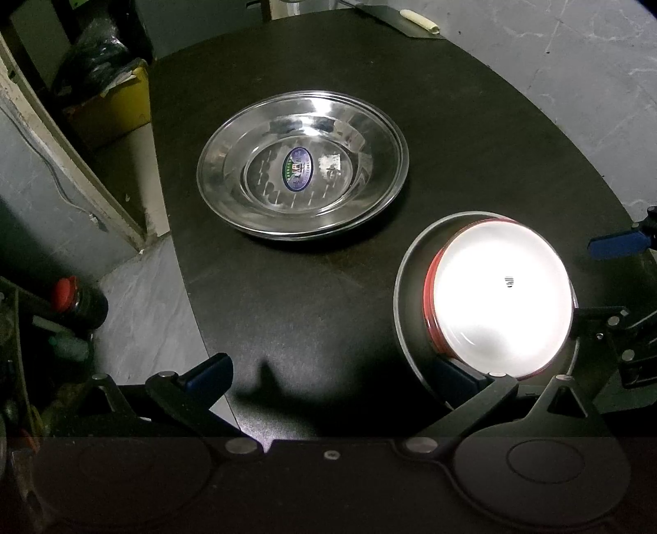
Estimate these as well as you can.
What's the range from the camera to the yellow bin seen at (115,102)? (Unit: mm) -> 1055 millimeters from the camera.
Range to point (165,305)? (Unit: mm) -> Close to 970 millimeters.
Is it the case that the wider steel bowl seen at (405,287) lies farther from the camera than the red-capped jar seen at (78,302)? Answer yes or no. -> no
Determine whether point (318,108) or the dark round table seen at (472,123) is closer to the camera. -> Point (318,108).
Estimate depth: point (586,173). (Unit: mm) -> 268 millimeters from the camera.
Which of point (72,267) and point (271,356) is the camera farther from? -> The more distant is point (72,267).
